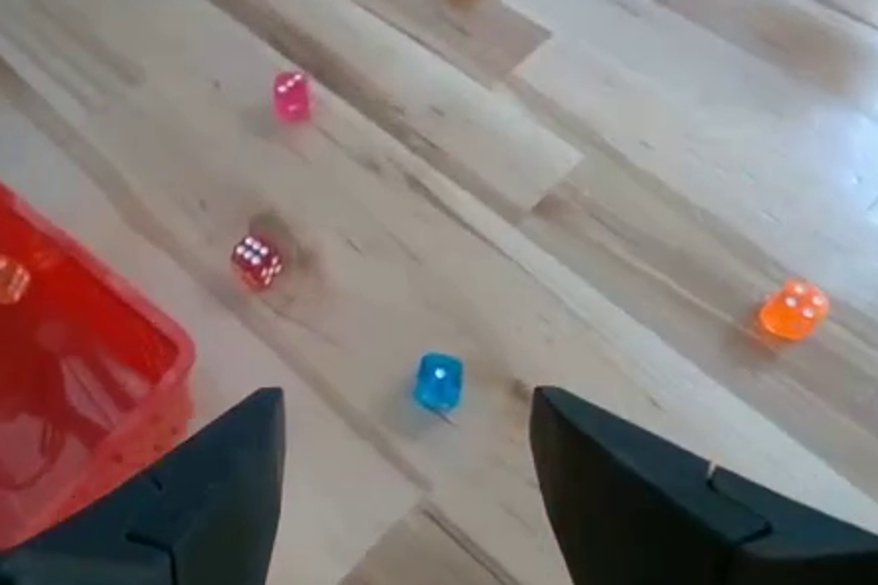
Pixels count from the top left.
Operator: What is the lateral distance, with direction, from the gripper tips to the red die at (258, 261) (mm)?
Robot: 46 millimetres to the left, roughly.
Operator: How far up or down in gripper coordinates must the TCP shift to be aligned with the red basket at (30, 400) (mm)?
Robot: The gripper should go 53 millimetres down.
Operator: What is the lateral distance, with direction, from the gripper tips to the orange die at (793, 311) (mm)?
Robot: 129 millimetres to the right, roughly.
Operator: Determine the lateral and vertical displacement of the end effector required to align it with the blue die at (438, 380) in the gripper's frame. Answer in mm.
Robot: You'd move 14 millimetres to the right and 38 millimetres down.
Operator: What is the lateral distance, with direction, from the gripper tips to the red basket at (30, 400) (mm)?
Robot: 123 millimetres to the left, roughly.
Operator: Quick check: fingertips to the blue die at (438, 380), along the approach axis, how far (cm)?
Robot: Approximately 8.2 centimetres.
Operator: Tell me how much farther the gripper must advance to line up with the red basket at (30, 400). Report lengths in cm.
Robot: Around 9.6 centimetres forward.
